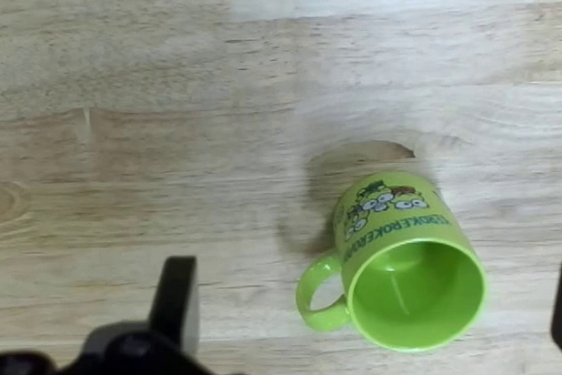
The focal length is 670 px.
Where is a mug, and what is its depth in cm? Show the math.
Location: (427, 301)
Opposite edges: (377, 344), (419, 176)
Size in the image = √((419 - 377)² + (344 - 176)²) = 173 px
True size ≈ 11.7 cm
Depth = focal length · true size / size in the image = 670 · 11.7 / 173 = 45.3 cm
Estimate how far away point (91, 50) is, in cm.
43.3
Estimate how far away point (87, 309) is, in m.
0.525
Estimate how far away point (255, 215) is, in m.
0.488
